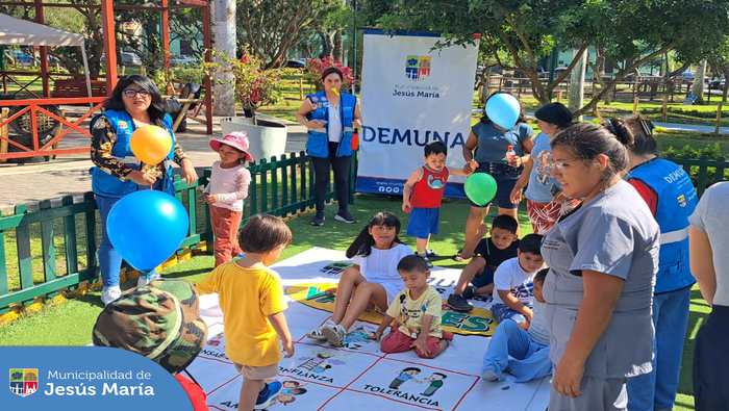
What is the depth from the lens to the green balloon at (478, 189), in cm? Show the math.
Edge pixels: (480, 172), (480, 206)
Physical size across the view ~ 29.2 cm
Size in pixels = 206 - 172 = 34 px
Focal length ~ 660 px
Distance from the camera = focal length * physical size / size in pixels = 660 * 29.2 / 34 = 566.8 cm
